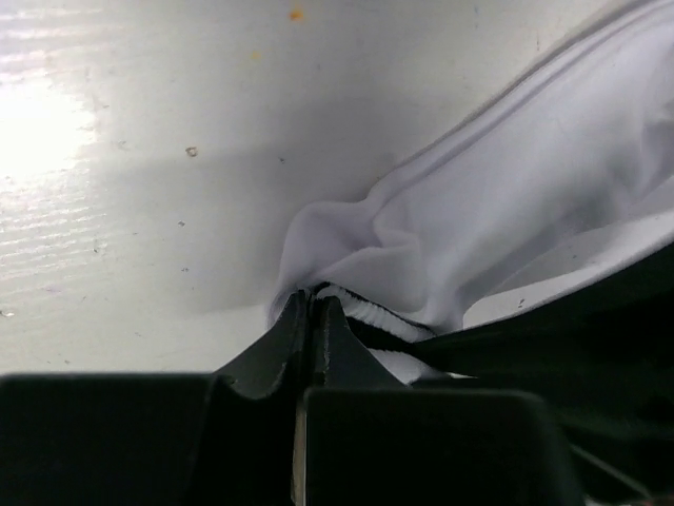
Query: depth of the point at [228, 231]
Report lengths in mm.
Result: roughly 129 mm
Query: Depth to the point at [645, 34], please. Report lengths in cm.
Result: roughly 13.0 cm
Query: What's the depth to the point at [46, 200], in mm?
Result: roughly 106 mm
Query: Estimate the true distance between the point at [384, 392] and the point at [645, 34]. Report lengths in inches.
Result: roughly 6.2 in
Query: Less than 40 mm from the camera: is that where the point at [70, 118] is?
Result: no
